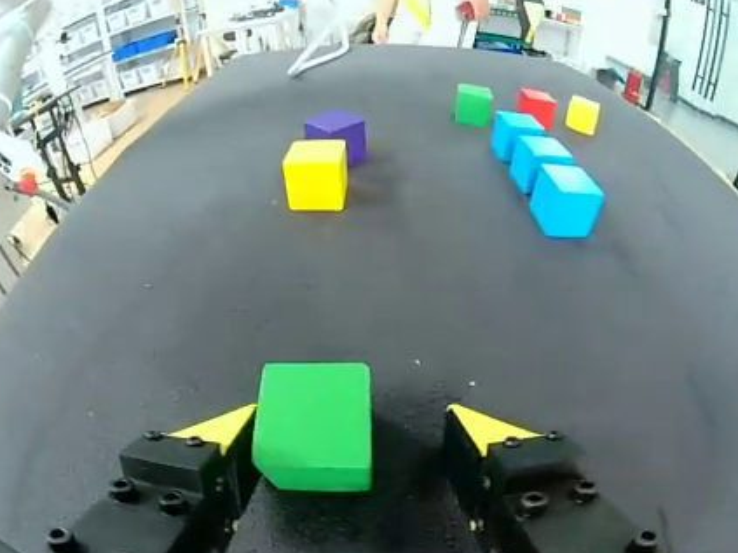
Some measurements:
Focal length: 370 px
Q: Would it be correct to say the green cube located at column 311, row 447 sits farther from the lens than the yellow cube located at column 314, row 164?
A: no
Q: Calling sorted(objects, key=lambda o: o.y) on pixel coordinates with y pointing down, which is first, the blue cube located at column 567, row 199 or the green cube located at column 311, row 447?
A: the blue cube
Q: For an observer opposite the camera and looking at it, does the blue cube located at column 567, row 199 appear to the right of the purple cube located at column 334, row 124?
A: no
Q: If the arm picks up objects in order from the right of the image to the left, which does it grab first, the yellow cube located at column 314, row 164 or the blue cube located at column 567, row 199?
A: the blue cube
